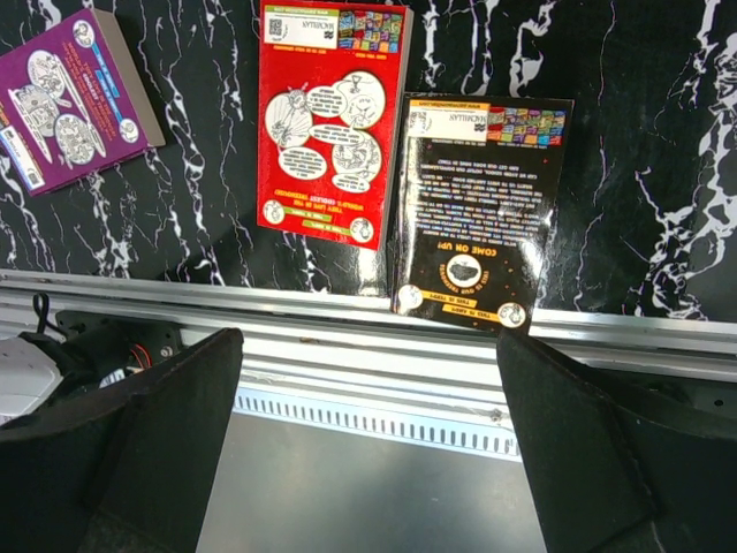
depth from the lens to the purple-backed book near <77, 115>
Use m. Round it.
0.46

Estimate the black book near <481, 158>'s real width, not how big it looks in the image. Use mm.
125

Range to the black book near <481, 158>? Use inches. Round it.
14

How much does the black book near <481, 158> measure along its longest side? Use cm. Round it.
19

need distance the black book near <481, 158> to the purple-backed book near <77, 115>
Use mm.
409

